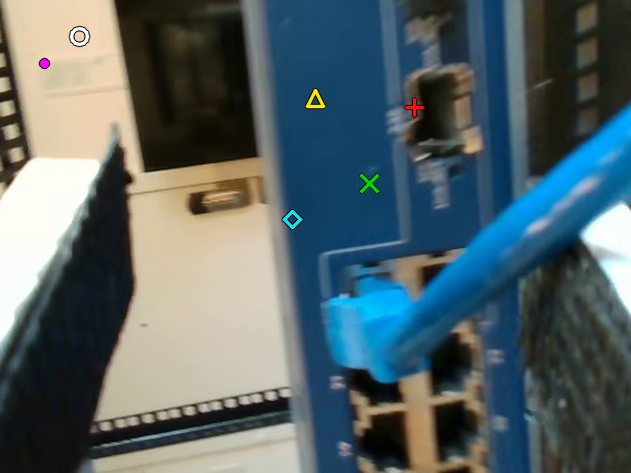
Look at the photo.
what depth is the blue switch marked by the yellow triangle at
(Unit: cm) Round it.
The blue switch marked by the yellow triangle lies at roughly 14 cm from the camera.

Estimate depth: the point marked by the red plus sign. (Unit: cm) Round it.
The depth of the point marked by the red plus sign is 14 cm.

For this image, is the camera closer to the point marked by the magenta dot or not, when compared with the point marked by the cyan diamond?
No

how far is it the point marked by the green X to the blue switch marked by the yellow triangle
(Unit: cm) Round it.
Going straight from the point marked by the green X to the blue switch marked by the yellow triangle covers 2 cm.

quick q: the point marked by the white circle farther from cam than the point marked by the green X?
Yes

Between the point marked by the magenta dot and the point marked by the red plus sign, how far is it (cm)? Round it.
Measured point to point, the point marked by the red plus sign and the point marked by the magenta dot are 308 cm apart.

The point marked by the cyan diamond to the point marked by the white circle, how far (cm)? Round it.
A string stretched from the point marked by the cyan diamond to the point marked by the white circle would measure 304 cm.

